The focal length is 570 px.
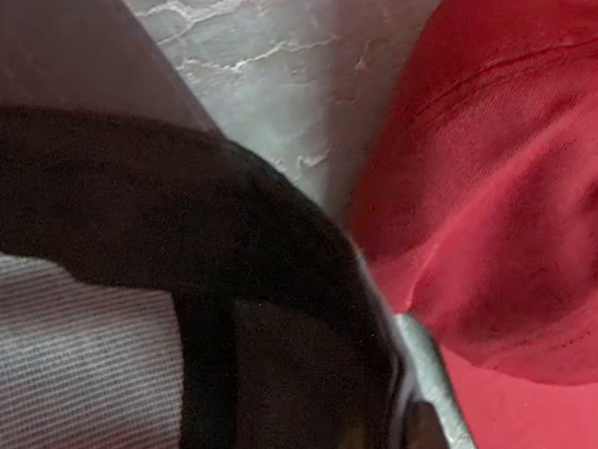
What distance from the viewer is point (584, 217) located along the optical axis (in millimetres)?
164

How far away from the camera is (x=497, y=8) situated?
0.17m

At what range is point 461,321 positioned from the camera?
204mm

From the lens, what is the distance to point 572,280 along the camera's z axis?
0.569ft

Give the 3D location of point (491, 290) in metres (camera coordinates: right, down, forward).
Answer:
(0.064, 0.020, 0.189)

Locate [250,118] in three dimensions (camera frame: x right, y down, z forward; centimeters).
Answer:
(-1.6, -3.6, 20.6)

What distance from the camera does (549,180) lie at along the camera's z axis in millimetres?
165

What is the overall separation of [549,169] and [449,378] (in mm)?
104

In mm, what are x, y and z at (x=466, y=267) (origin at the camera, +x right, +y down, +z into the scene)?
(56, 13, 187)

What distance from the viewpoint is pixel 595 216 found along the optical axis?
0.534 ft

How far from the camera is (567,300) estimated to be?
0.18 m

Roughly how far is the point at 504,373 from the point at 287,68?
0.15m

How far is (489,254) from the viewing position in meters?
0.18

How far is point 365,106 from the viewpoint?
230 mm

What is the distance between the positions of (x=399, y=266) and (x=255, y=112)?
2.81 inches

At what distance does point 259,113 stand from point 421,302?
0.09m
